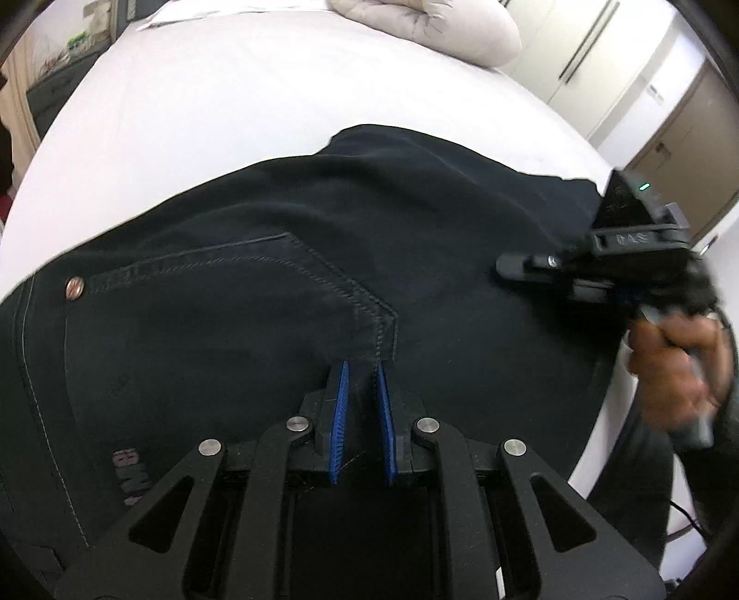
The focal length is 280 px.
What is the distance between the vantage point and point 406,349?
132 millimetres

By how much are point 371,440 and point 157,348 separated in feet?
0.34

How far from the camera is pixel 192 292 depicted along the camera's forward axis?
114 mm

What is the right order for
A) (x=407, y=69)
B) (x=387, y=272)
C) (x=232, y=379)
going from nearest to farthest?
(x=232, y=379) → (x=387, y=272) → (x=407, y=69)

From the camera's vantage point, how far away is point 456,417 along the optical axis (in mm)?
123

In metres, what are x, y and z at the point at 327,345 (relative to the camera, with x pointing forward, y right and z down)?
(0.125, -0.015, 0.021)

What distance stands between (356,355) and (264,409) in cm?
4.7

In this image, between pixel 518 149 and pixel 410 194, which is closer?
pixel 410 194

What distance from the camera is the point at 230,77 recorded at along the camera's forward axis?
0.28 m

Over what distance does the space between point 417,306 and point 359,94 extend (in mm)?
331

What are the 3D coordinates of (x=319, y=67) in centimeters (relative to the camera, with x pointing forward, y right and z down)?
(34.9, -6.9, -37.5)

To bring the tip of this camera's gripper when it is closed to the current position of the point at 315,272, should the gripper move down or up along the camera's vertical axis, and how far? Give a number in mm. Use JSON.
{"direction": "up", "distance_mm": 48}

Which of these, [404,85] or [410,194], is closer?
[410,194]

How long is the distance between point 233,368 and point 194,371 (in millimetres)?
18

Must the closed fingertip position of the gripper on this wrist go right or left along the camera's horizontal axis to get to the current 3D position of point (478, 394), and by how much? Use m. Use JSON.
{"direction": "right", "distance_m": 0.059}

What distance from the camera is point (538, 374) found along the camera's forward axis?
141 mm

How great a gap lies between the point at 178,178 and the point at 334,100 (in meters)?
0.22

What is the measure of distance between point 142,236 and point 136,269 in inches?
0.99

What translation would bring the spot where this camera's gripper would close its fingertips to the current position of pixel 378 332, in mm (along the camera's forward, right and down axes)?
(3, 8, -19)

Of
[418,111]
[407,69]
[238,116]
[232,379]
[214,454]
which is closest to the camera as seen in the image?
[214,454]

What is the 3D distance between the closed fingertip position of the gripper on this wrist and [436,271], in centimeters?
7.0

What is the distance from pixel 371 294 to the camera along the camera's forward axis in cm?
13.9

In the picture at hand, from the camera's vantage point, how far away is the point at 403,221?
0.542ft

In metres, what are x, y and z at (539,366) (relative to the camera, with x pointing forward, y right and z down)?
(0.143, 0.105, 0.040)

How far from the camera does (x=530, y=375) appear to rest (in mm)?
140

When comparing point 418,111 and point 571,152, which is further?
point 571,152

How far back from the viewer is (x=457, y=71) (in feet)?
1.91
